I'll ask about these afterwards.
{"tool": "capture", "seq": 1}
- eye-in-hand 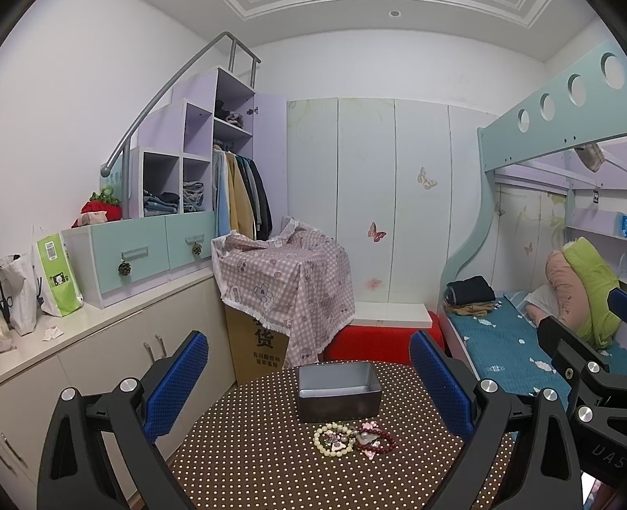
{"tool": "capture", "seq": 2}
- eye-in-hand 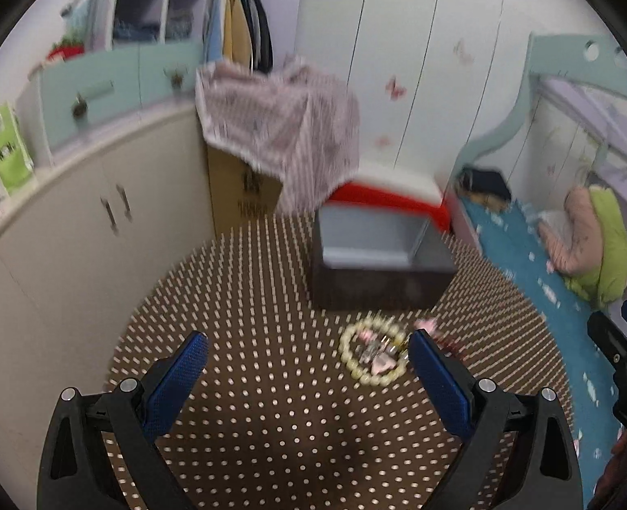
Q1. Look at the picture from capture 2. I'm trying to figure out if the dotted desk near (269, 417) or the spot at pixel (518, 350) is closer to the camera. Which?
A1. The dotted desk near (269, 417).

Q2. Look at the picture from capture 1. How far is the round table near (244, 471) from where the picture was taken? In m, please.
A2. 0.26 m.

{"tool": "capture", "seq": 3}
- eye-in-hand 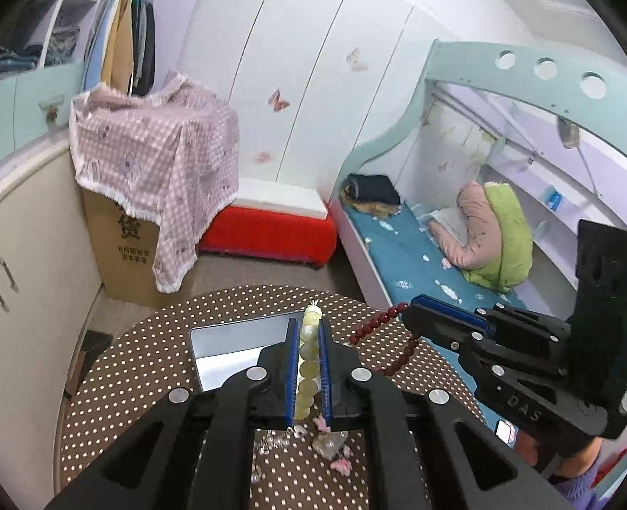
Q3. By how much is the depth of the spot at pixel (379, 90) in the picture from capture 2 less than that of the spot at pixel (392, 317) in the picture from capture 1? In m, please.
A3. 0.29 m.

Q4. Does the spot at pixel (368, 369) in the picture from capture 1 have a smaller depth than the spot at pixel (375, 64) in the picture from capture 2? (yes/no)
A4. Yes.

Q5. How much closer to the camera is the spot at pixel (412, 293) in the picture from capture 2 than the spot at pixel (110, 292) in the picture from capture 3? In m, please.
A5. 0.68 m.

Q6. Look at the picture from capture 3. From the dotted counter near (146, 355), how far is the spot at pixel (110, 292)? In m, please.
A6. 1.05 m.

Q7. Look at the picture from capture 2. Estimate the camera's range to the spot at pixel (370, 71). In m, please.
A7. 1.15 m.

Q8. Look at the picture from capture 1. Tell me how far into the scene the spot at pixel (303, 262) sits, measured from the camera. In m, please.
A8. 1.08 m.

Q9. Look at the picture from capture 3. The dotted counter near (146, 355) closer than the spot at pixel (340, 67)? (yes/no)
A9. Yes.

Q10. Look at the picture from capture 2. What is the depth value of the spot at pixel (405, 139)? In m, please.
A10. 1.38 m.

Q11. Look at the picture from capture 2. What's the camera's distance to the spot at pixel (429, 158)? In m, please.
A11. 1.41 m.

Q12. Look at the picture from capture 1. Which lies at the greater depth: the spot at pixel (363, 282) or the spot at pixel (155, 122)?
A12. The spot at pixel (363, 282).

